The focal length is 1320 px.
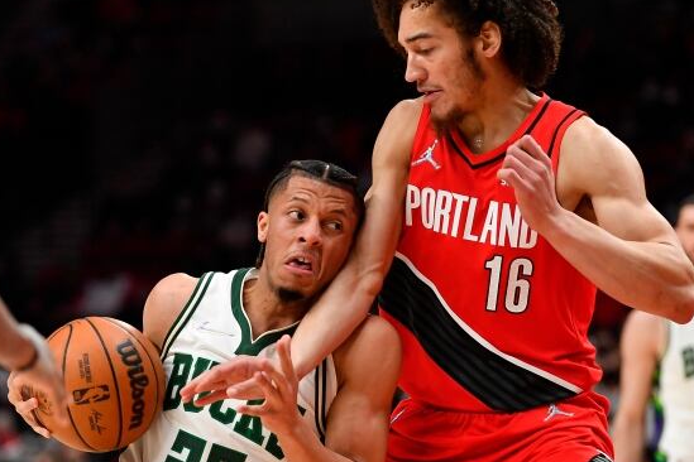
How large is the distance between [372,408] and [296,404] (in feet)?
1.26

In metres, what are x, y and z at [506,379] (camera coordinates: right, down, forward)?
(0.51, 0.47, 4.19)

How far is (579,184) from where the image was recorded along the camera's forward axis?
414cm

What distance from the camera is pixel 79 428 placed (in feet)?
13.1

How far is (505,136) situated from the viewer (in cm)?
430

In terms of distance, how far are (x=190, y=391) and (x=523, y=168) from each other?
1.14 metres

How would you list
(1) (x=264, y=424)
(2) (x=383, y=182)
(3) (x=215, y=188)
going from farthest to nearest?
(3) (x=215, y=188) > (2) (x=383, y=182) > (1) (x=264, y=424)

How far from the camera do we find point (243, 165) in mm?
16094

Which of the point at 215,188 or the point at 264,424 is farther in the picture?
the point at 215,188

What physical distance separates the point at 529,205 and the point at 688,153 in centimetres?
874

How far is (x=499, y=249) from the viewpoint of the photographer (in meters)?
4.19

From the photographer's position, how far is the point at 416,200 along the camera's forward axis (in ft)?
14.4

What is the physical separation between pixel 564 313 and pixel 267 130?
1243 centimetres

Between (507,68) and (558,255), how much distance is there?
681 mm

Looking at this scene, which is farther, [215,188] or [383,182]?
[215,188]

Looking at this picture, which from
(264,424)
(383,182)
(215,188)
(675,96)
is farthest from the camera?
(215,188)

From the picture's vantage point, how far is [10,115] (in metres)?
18.3

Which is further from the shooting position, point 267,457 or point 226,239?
point 226,239

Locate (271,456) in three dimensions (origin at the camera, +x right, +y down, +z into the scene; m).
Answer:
(-0.24, 0.72, 4.19)

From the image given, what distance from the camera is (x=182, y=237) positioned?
50.2ft

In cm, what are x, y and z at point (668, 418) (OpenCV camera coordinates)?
(178, 104, 733)

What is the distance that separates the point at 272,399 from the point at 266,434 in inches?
23.3

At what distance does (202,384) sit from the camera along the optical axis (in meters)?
3.58
